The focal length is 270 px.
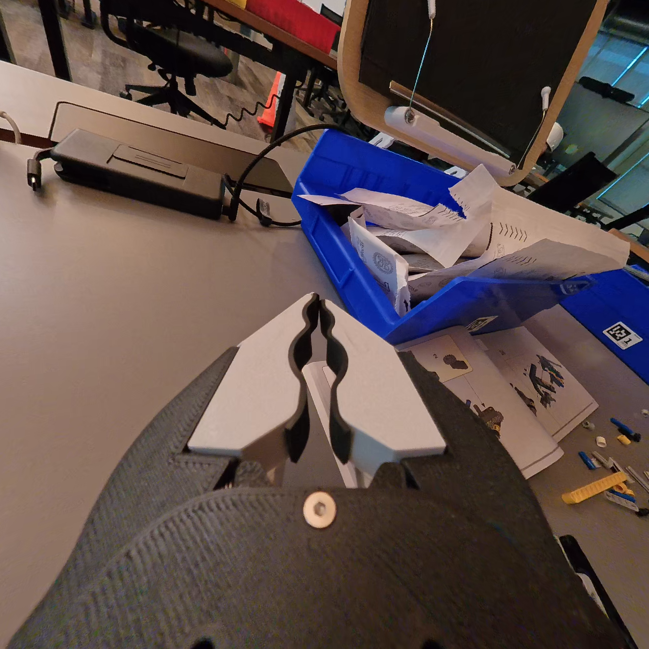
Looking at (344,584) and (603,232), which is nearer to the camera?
(344,584)

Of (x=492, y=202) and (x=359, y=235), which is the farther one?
(x=359, y=235)

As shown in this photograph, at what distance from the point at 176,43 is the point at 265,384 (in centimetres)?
223.9

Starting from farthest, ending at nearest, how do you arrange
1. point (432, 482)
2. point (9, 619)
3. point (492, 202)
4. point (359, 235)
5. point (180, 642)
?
point (359, 235) → point (492, 202) → point (9, 619) → point (432, 482) → point (180, 642)

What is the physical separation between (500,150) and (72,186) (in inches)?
18.50

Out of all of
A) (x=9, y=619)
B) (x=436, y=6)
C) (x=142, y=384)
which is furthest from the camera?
(x=436, y=6)

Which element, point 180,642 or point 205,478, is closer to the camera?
point 180,642

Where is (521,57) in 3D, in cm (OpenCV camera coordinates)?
(22.1, -30.0, 30.6)

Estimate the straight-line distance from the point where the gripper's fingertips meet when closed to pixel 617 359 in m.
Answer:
0.607

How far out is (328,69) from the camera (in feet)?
11.610

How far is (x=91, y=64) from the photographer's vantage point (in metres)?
1.959

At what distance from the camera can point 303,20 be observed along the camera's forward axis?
1.192 metres

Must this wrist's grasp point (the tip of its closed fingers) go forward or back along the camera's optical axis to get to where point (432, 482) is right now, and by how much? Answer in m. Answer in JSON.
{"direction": "back", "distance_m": 0.094}

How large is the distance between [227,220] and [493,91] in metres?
0.331

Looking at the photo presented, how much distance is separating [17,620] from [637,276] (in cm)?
79.7

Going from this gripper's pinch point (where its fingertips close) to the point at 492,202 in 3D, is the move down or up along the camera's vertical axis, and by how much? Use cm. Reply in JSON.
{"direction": "up", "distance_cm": 6.6}

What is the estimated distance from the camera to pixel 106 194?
0.776ft

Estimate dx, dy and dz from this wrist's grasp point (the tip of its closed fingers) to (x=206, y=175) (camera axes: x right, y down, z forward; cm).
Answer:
(-12.2, -13.9, 12.8)

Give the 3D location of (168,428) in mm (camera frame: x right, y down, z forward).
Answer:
(-39, 26, 69)

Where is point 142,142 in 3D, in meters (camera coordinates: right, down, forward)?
(-0.209, -0.209, 0.313)

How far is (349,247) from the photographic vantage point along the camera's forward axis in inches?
9.44

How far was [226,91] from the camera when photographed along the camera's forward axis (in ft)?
9.423

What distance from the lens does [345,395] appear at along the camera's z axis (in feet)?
0.256

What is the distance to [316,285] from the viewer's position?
0.274 metres

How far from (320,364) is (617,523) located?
286 mm

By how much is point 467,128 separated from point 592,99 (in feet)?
21.973

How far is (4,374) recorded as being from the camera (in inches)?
5.22
